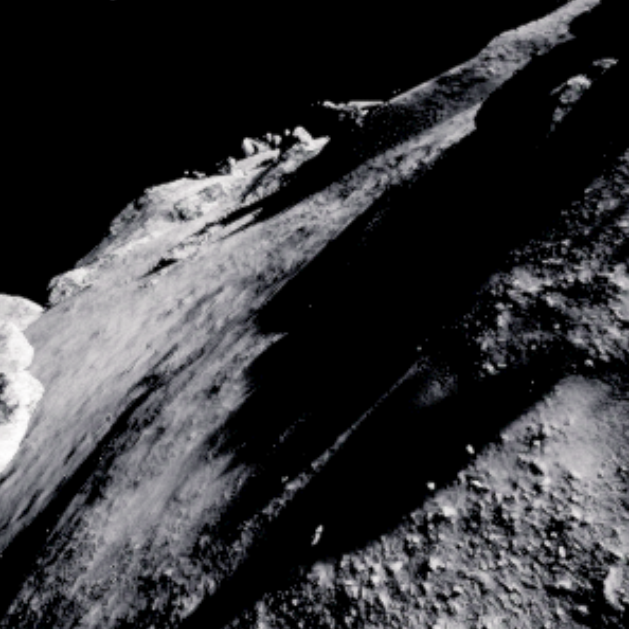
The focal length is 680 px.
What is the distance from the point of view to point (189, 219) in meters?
57.0

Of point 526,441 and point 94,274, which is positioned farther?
point 94,274

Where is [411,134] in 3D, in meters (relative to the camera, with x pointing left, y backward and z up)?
(-5.26, -35.14, 9.65)

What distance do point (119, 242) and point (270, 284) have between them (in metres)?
39.1

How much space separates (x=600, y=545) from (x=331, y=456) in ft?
7.94

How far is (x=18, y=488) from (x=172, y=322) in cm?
915

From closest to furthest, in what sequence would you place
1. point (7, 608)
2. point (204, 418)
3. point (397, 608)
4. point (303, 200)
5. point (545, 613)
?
1. point (545, 613)
2. point (397, 608)
3. point (7, 608)
4. point (204, 418)
5. point (303, 200)

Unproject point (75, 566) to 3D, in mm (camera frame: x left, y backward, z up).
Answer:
(2566, -7916, -2715)

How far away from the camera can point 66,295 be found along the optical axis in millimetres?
50839

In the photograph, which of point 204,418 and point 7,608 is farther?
point 204,418

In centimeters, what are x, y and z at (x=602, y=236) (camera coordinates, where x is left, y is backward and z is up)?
(-249, -560, 68)

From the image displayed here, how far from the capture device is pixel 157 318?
30872 millimetres

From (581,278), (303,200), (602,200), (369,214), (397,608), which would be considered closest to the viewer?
(397,608)

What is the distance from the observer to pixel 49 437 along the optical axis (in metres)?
23.7

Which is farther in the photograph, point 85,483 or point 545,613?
point 85,483

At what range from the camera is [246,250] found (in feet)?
118

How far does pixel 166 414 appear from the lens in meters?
11.5

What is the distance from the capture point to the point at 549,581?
10.7 ft

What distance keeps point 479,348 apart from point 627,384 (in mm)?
1370

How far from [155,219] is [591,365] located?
57.2 m

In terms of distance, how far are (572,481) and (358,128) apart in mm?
39306

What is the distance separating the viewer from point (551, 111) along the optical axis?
679 centimetres

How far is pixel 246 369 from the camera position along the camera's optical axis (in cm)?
1052
